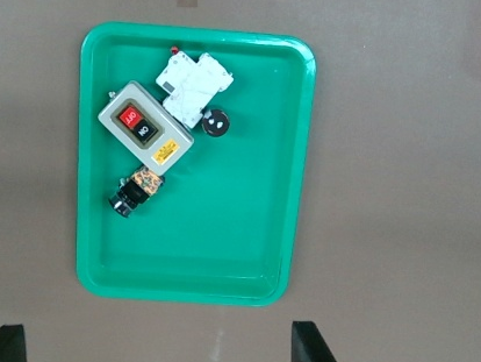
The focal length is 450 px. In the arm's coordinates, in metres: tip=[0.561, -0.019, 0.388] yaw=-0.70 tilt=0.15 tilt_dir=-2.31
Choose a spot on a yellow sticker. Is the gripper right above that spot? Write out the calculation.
Yellow sticker: pixel (166, 150)
Going straight down, the gripper lands at: (181, 142)
Gap right in the picture: about -0.016 m
Gap up in the picture: about -0.009 m
Picture right, in the arm's axes = (cos(yaw), sin(yaw)) = (cos(-0.70), sin(-0.70)) = (0.765, -0.644)
Picture up, in the arm's axes = (-sin(yaw), cos(yaw)) = (0.644, 0.765)
Move = gap right * picture right + gap up * picture up = -0.016 * (0.765, -0.644) + (-0.009) * (0.644, 0.765) = (-0.018, 0.003) m
Goal = tip + move = (0.561, -0.019) + (-0.018, 0.003) = (0.543, -0.016) m
Distance to move = sqrt((-0.018)^2 + 0.003^2) = 0.018 m
Lined up (within 0.02 m)? 0.018 < 0.02, so yes
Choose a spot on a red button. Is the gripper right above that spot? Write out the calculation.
Red button: pixel (130, 115)
Going straight down, the gripper lands at: (181, 142)
Gap right in the picture: about -0.054 m
Gap up in the picture: about 0.032 m
Picture right, in the arm's axes = (cos(yaw), sin(yaw)) = (cos(-0.70), sin(-0.70)) = (0.765, -0.644)
Picture up, in the arm's axes = (-sin(yaw), cos(yaw)) = (0.644, 0.765)
Move = gap right * picture right + gap up * picture up = -0.054 * (0.765, -0.644) + 0.032 * (0.644, 0.765) = (-0.021, 0.059) m
Goal = tip + move = (0.561, -0.019) + (-0.021, 0.059) = (0.540, 0.040) m
Distance to move = sqrt((-0.021)^2 + 0.059^2) = 0.063 m
Lined up (within 0.02 m)? 0.063 >= 0.02, so no
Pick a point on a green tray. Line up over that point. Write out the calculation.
Green tray: pixel (210, 240)
Going straight down, the gripper lands at: (181, 142)
Gap right in the picture: about 0.034 m
Gap up in the picture: about -0.138 m
Picture right, in the arm's axes = (cos(yaw), sin(yaw)) = (cos(-0.70), sin(-0.70)) = (0.765, -0.644)
Picture up, in the arm's axes = (-sin(yaw), cos(yaw)) = (0.644, 0.765)
Move = gap right * picture right + gap up * picture up = 0.034 * (0.765, -0.644) + (-0.138) * (0.644, 0.765) = (-0.063, -0.127) m
Goal = tip + move = (0.561, -0.019) + (-0.063, -0.127) = (0.498, -0.146) m
Distance to move = sqrt((-0.063)^2 + (-0.127)^2) = 0.142 m
Lined up already (within 0.02 m)? 0.142 >= 0.02, so no
